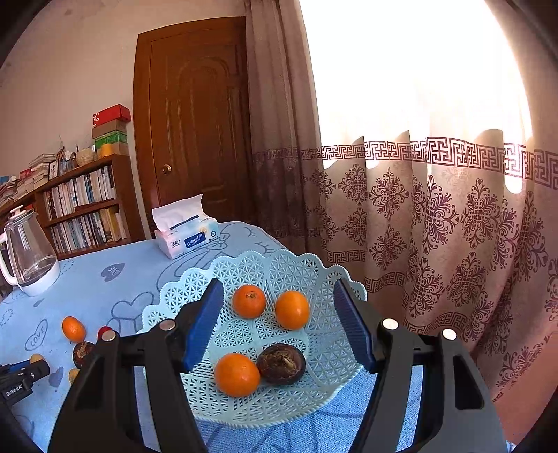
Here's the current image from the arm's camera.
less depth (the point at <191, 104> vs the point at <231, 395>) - the point at <231, 395>
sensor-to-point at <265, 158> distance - 103.9 cm
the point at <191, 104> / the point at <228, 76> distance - 31.5 cm
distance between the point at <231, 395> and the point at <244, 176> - 136.3 cm
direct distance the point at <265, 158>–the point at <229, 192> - 44.9 cm
